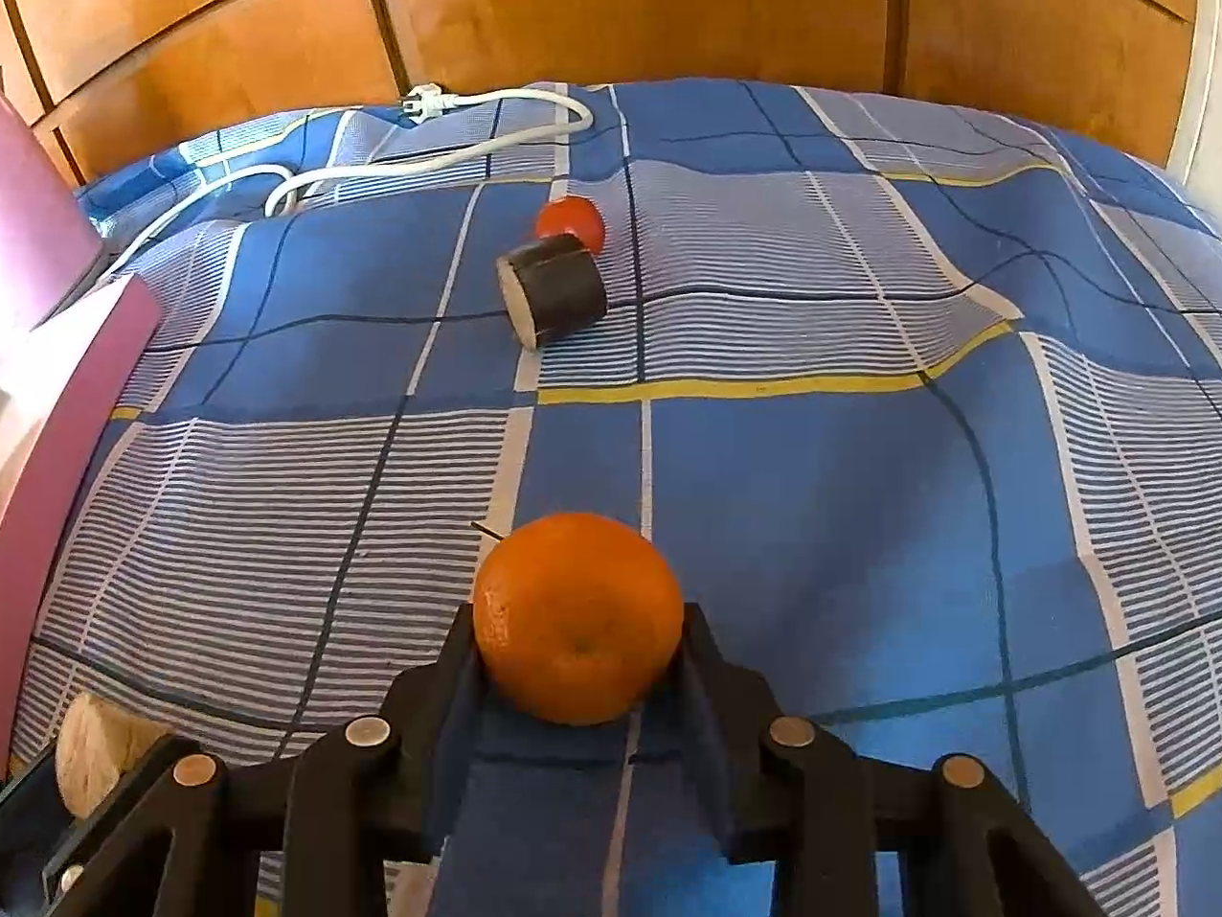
To fit around the orange @ <578, 618>, the fingers should spread 38 mm.
The estimated depth of the orange @ <578, 618> from the camera is 97 mm.
